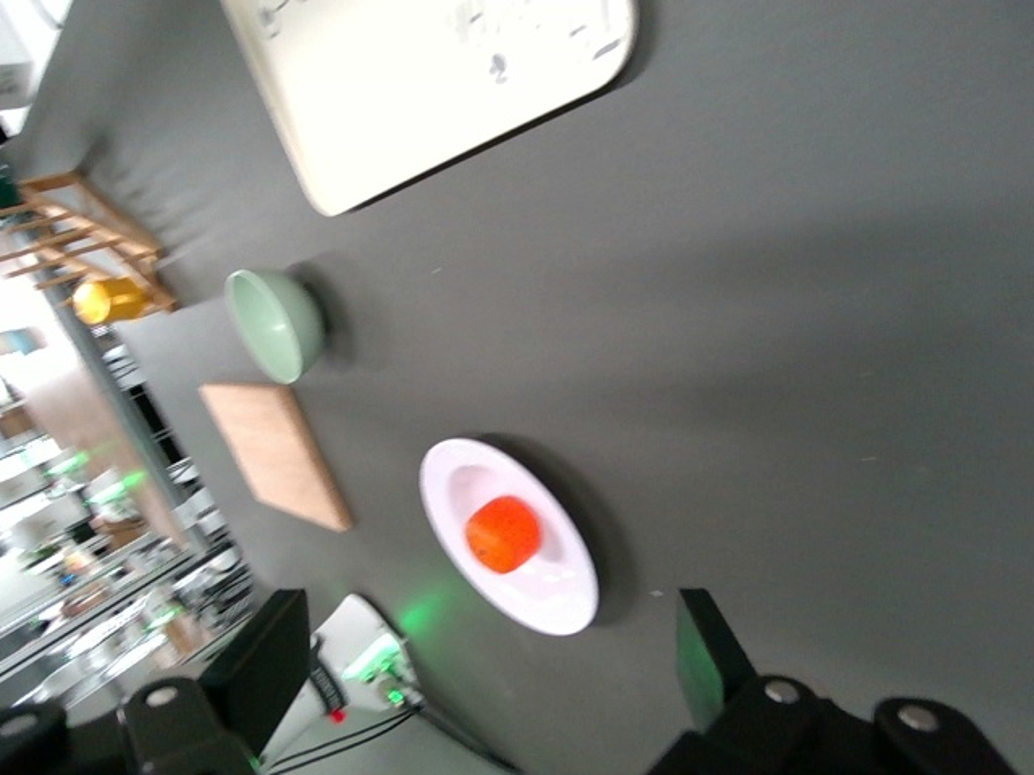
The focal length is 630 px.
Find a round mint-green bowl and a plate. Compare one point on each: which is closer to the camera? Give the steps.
Round mint-green bowl: at (278, 351), depth ≈ 72.9 cm
Plate: at (551, 593), depth ≈ 60.2 cm
Compare the depths: 60.2 < 72.9
Closer to the camera: plate
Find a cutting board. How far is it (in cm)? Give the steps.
Location: (260, 420)
Edge pixels: (242, 384), (310, 520)
Size in pixels = √((310 − 242)² + (520 − 384)²) = 152 px
Real size ≈ 24.8 cm
Depth = focal length × real size ÷ size in pixels = 630 × 24.8 ÷ 152 = 102.8 cm
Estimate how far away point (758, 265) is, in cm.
34.2
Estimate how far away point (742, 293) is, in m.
0.355
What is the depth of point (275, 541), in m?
1.290
